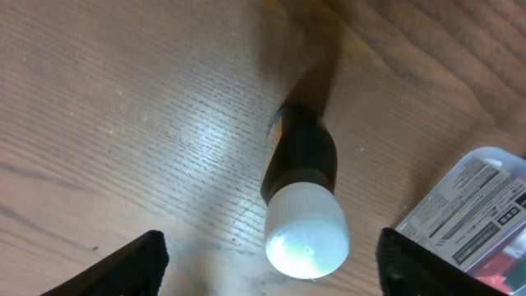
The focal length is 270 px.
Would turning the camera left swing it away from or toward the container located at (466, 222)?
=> away from
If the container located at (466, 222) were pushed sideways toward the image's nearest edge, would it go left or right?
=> right
